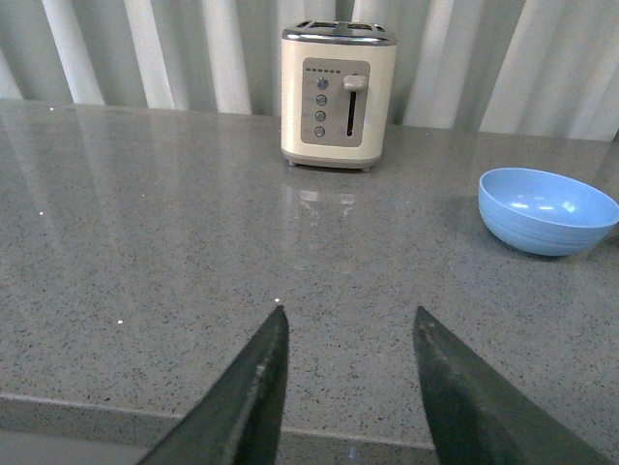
The side offset from the fingertips to the blue bowl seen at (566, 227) works out to 0.223 m right.
Ignoring sideways offset, the blue bowl is ahead of the fingertips along the gripper's axis by 0.225 m.
